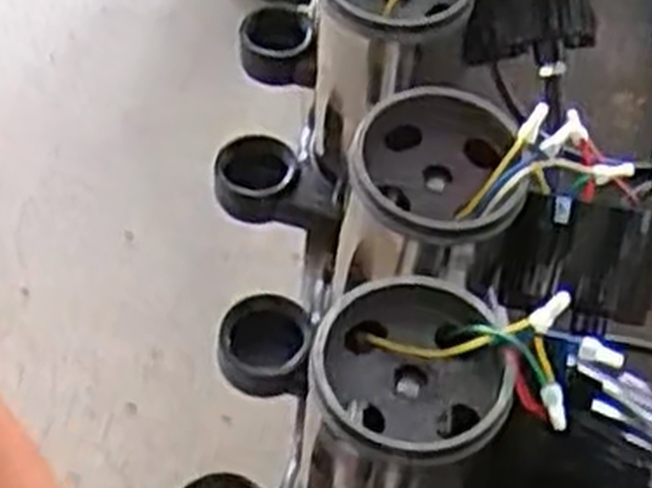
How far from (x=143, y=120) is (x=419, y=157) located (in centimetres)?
134.1

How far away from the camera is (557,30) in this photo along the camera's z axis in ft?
2.27

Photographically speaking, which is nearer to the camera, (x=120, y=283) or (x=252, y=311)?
(x=252, y=311)

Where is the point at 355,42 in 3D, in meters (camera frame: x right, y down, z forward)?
(0.017, -0.116, 0.653)

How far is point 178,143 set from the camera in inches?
69.77

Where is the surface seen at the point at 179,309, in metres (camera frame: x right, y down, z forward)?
(-0.208, 0.095, 1.659)

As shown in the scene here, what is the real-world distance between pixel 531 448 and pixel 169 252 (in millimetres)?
1217

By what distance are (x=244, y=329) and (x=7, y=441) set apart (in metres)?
0.31

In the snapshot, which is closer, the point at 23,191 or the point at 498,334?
the point at 498,334

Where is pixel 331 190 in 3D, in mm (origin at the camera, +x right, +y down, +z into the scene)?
(4, -35, 748)

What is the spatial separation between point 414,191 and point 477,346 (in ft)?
0.31

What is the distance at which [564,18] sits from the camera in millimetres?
680

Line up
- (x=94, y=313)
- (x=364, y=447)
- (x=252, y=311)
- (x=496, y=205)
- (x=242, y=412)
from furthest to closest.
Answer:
(x=94, y=313) > (x=242, y=412) > (x=252, y=311) > (x=496, y=205) > (x=364, y=447)

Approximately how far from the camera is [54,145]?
6.296 feet

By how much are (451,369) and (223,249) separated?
3.808ft

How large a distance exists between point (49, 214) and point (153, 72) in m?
0.29

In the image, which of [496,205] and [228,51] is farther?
[228,51]

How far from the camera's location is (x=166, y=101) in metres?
1.87

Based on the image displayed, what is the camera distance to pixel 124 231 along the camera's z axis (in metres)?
1.76

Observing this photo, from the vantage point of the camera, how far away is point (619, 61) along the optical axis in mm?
870

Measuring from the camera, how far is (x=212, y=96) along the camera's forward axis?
1807mm

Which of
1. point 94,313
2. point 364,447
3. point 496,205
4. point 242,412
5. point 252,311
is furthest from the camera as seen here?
point 94,313

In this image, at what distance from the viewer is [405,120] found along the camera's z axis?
59.7cm
